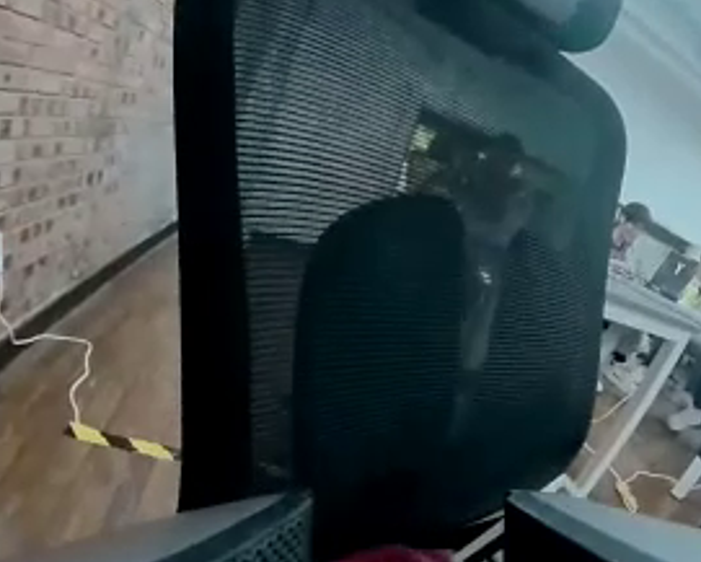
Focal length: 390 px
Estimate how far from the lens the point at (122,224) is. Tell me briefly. Relative to the camera, the point at (122,224) sits at a depth of 170.1 cm.
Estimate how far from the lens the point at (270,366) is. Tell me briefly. Relative to the camera, the point at (270,366) sits at a depth of 21.5 cm.
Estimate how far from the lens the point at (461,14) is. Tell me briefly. Relative to the camera, the point at (461,14) sits at a depth of 30.9 cm.
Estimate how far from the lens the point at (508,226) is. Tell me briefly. Relative to the camera, the point at (508,226) sits at a depth of 31.6 cm.
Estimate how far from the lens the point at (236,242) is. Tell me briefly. Relative to the camera, the point at (236,242) sits at a depth of 20.5 cm.
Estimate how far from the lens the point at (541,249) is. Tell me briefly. Relative to the camera, the point at (541,249) sits at a depth of 33.8 cm.
